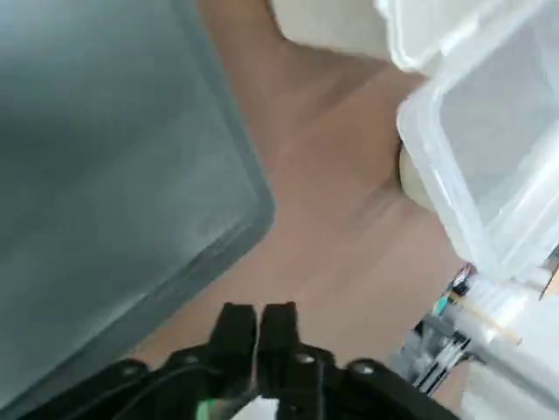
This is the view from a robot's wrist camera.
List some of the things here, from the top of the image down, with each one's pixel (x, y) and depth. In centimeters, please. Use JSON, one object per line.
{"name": "clear plastic container", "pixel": [419, 31], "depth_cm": 17.2}
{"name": "white plastic container", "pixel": [409, 32], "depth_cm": 16.6}
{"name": "dark gray tray", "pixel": [131, 178], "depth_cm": 21.1}

